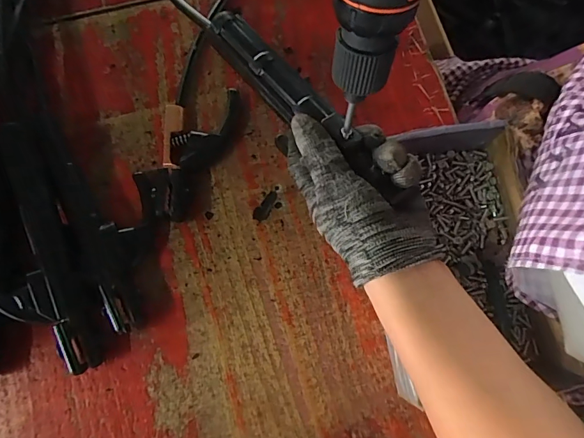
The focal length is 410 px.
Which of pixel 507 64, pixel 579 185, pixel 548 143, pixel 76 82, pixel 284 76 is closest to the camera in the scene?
pixel 579 185

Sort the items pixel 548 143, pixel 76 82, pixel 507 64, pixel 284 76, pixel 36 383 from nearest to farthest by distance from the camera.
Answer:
pixel 548 143 → pixel 284 76 → pixel 36 383 → pixel 76 82 → pixel 507 64

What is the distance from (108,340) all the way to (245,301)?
4.43 inches

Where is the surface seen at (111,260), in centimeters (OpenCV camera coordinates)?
(-14.9, 3.4, 33.4)

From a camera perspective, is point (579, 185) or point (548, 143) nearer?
point (579, 185)

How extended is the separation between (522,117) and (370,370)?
24.7 centimetres

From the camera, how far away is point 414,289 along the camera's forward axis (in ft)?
0.802

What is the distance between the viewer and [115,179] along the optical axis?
36.4 cm

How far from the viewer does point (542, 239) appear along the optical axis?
213 mm

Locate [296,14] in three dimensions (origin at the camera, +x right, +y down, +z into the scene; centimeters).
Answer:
(0.4, -20.0, 39.6)

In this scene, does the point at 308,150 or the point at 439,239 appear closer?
the point at 308,150

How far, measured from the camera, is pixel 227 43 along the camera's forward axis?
30.7 centimetres

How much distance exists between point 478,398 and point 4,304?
335 mm

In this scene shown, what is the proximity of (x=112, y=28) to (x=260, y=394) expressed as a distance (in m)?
0.367

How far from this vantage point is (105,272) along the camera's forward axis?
1.085 feet

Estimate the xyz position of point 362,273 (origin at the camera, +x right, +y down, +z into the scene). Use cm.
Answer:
(4.2, 3.3, 24.4)

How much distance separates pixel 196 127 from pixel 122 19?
137 millimetres

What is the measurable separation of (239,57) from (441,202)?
0.202 metres

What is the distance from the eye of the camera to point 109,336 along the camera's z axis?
0.325 metres

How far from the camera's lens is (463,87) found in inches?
19.21

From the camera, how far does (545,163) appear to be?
25.2 centimetres

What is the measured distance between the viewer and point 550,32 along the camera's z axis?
0.805 m

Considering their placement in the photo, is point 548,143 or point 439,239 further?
point 439,239
